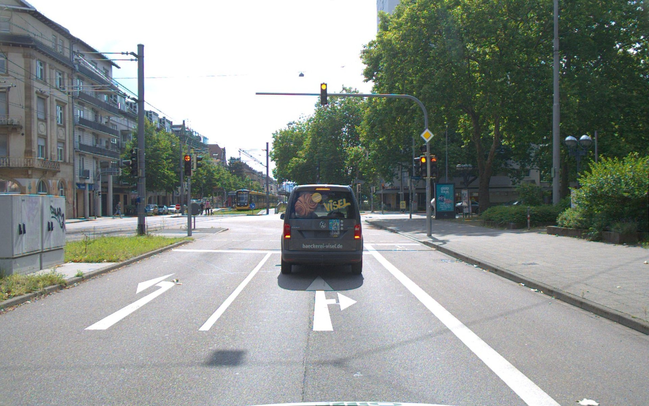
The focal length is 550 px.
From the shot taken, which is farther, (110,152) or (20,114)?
(110,152)

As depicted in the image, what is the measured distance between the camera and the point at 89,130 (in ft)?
205

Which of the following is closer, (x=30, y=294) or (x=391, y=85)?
(x=30, y=294)

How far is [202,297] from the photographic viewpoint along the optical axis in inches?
341

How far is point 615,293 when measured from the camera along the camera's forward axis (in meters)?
8.42

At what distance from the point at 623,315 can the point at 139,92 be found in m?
19.9

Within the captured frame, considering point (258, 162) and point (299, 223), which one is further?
point (258, 162)

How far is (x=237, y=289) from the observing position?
9.54 meters

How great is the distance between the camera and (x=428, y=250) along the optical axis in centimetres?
1706

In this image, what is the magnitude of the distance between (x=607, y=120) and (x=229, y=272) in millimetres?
34683

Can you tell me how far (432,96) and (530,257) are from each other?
2202 centimetres

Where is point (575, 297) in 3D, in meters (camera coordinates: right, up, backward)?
(3.81, -1.45, -8.47)

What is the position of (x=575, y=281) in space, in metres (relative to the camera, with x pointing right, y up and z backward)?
(4.35, -1.38, -9.67)

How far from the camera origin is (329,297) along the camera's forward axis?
870cm

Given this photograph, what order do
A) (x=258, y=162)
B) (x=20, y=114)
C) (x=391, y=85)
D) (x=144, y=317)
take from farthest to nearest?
(x=258, y=162), (x=20, y=114), (x=391, y=85), (x=144, y=317)

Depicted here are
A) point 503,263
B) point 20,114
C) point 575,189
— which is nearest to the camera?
point 503,263

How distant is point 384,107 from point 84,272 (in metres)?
35.7

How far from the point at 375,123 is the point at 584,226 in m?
25.9

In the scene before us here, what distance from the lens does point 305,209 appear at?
1103cm

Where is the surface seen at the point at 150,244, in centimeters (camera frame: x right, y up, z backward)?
(-517, -123, -1574)

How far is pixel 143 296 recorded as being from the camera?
8660 mm

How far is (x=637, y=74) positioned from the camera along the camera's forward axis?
41.2m

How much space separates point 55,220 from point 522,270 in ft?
32.2
